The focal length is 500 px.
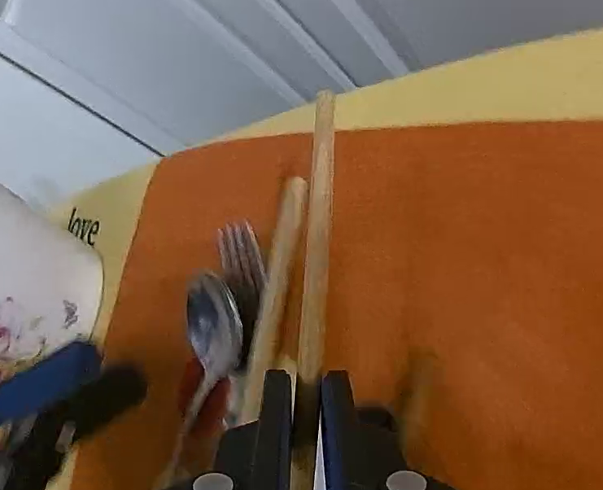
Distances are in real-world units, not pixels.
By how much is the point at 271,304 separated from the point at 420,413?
69 millimetres

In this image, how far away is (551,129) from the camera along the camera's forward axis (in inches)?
5.82

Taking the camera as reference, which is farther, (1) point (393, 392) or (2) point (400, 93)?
(2) point (400, 93)

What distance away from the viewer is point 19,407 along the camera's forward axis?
183 millimetres

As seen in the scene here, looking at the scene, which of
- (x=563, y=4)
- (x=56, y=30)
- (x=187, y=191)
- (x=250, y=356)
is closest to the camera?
(x=250, y=356)

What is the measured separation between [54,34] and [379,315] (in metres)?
0.665

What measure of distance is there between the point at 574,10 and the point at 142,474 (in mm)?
526

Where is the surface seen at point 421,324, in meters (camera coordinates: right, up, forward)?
(0.038, -0.025, 0.152)

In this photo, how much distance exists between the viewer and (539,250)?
137 millimetres

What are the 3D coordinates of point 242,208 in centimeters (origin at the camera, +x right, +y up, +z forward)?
(-2.7, 1.6, 22.7)

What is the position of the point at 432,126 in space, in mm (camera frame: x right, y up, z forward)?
(49, 44, 179)

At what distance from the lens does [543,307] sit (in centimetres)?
13.0

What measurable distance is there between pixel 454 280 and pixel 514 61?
87 mm

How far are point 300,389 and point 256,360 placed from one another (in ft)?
0.182

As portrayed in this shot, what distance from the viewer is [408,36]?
0.515 m

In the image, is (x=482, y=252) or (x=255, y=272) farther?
(x=255, y=272)

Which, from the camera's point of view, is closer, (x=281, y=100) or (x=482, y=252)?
(x=482, y=252)

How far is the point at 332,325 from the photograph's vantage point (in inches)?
6.80

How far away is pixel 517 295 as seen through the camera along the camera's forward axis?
0.136 meters

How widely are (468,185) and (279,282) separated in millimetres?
77

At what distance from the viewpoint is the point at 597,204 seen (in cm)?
13.0

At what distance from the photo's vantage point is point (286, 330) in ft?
0.601

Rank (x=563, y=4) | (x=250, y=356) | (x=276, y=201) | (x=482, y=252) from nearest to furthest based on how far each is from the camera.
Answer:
(x=482, y=252) < (x=250, y=356) < (x=276, y=201) < (x=563, y=4)
